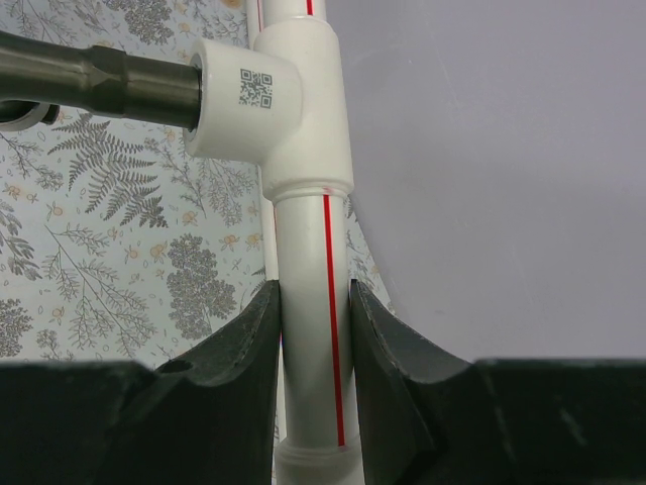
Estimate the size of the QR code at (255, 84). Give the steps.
Real span ≈ 1.1 cm
Edges: (255, 106), (256, 72)
Span in the image = √((256 − 255)² + (106 − 72)²) = 34 px
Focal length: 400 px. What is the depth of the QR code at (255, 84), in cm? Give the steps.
Depth = focal length × real span / span in the image = 400 × 1.1 / 34 = 12.9 cm
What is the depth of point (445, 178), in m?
0.548
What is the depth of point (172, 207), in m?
0.494
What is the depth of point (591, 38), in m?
0.379
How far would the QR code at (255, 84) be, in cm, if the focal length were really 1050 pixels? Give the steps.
Depth = focal length × real span / span in the image = 1050 × 1.1 / 34 = 34.0 cm
